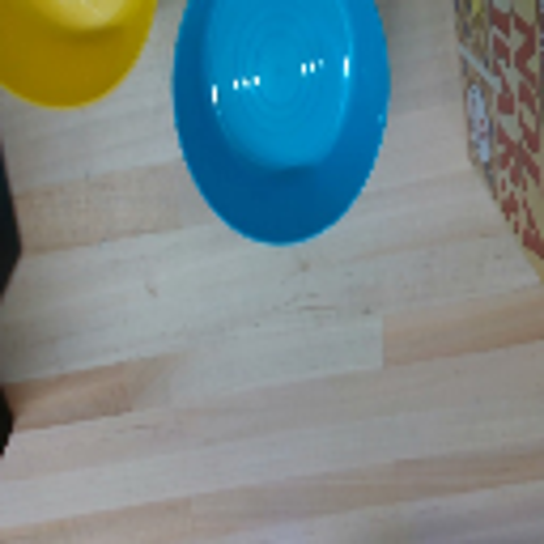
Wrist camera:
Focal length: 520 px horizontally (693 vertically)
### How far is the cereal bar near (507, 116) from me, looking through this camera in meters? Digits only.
0.267

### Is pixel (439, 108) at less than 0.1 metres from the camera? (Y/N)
N

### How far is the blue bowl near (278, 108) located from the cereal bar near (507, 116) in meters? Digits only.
0.133

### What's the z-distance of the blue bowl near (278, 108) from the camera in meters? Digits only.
0.331

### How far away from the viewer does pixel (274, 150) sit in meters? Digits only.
0.336

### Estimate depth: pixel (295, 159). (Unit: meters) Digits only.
0.337

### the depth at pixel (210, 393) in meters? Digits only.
0.410

